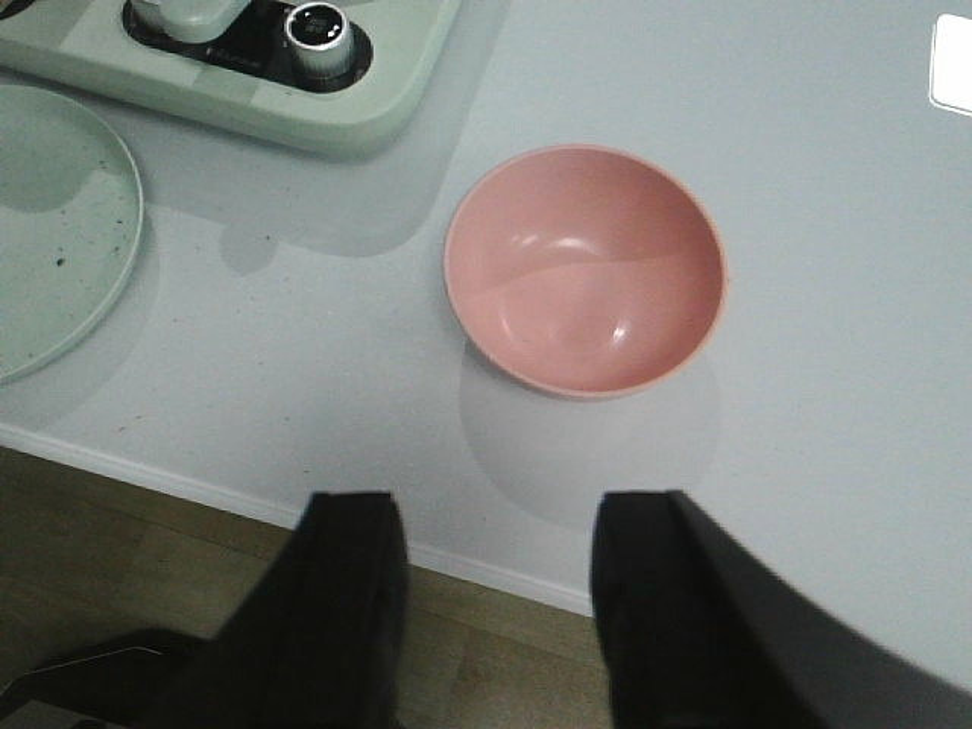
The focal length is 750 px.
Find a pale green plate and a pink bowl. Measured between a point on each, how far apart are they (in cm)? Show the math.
Pale green plate: pixel (69, 175), depth ≈ 42.2 cm
Pink bowl: pixel (585, 269), depth ≈ 40.4 cm
Gap across the image ≈ 29.2 cm
Depth gap = 42.2 − 40.4 = 1.8 cm
Straight-line distance = √(gap across the image² + depth gap²) = √(29.2² + 1.8²) = 29.3 cm
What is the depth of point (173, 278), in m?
0.407
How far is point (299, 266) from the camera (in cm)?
41.3
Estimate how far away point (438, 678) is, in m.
1.016
